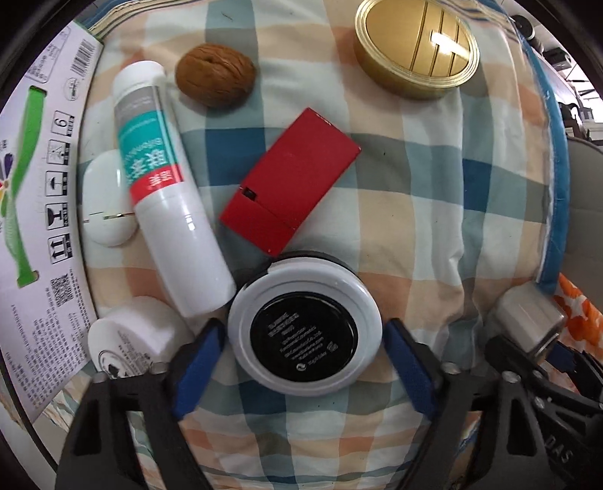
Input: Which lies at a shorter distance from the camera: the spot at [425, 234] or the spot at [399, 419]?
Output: the spot at [425, 234]
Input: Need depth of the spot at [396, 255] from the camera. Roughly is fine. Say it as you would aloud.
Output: four inches
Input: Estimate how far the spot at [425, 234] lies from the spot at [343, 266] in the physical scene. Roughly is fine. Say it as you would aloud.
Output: two inches
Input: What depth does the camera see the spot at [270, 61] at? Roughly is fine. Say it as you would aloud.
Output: four inches
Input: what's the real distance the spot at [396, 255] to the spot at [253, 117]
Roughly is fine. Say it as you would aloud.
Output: four inches
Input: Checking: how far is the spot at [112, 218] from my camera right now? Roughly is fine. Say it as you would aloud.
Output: four inches
